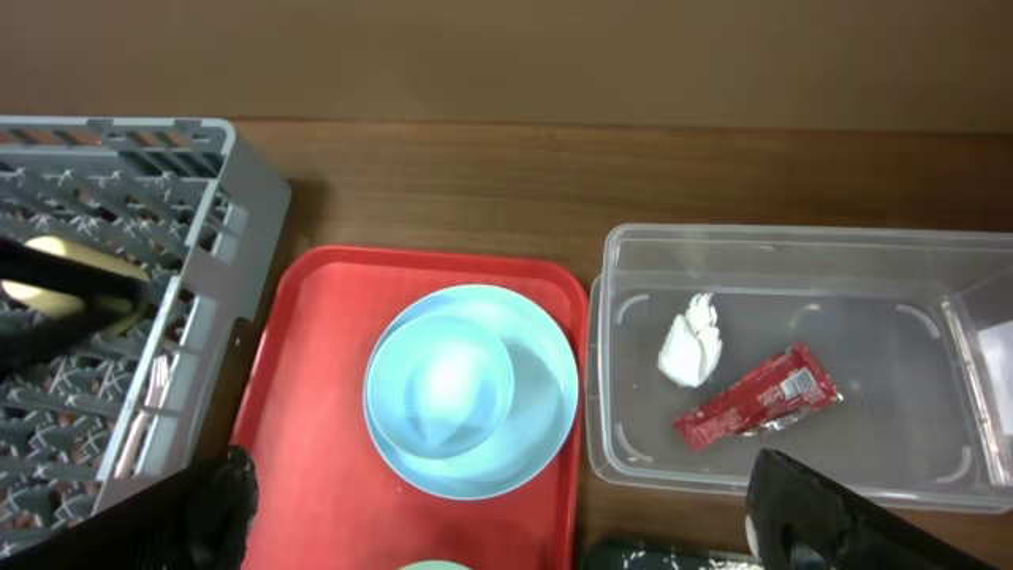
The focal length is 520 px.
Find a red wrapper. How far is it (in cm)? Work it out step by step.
Location: (785, 387)
Opposite edges: (684, 438), (823, 369)
Apparent span = √((823 − 684)² + (438 − 369)²) = 155 px
True span ≈ 13.2 cm
Distance from the camera = focal length × true span ÷ apparent span = 520 × 13.2 ÷ 155 = 44.3 cm
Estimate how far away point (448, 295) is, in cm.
48.3
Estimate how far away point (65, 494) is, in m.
0.434
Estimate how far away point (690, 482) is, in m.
0.407
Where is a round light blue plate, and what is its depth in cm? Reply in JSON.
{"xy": [491, 469], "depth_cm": 42.5}
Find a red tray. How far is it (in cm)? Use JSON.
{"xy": [345, 516], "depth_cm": 42.5}
